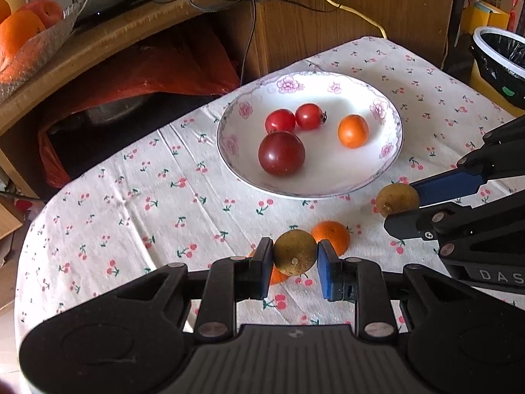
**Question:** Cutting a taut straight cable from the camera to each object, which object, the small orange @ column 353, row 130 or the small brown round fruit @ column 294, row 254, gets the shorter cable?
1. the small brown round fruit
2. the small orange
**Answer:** 1

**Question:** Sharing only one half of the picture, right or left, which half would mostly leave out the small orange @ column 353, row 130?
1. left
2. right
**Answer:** 1

